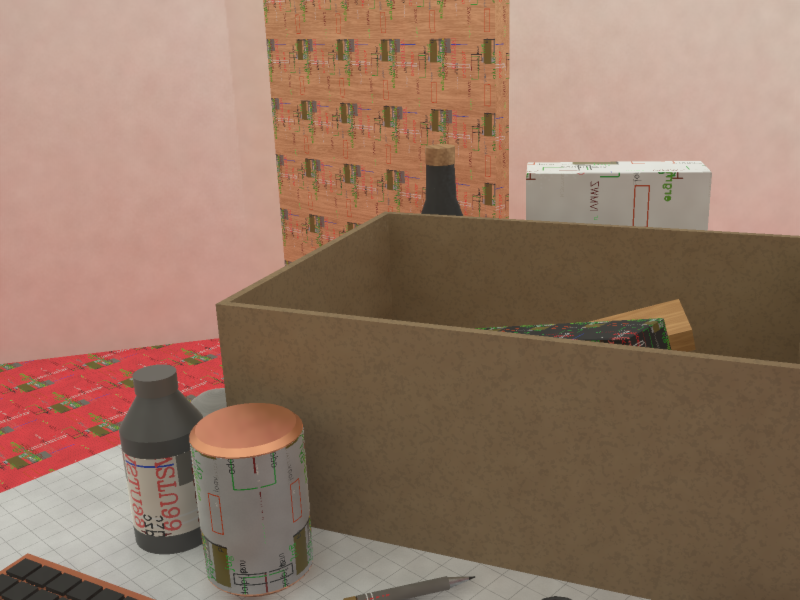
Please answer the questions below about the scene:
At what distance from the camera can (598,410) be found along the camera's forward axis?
0.537 metres

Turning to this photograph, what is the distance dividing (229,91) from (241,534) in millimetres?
2647

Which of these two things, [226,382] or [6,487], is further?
[6,487]

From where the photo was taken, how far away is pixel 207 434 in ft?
1.855

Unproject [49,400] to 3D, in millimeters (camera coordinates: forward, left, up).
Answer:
(2796, 1116, -320)

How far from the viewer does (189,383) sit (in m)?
2.883

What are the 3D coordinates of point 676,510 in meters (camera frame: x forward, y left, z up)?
(0.537, -0.169, -0.129)

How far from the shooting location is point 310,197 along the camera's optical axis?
8.824ft

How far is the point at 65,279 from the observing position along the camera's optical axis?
10.081 ft

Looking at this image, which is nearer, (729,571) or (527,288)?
(729,571)

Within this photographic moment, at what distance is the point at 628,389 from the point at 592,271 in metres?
0.304

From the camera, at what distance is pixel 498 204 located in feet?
7.233

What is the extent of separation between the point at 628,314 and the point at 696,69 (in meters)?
2.958

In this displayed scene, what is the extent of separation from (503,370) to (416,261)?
34.3cm

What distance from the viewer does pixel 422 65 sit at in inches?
88.37

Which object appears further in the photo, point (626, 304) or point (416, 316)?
point (416, 316)

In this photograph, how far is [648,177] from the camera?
2.729ft
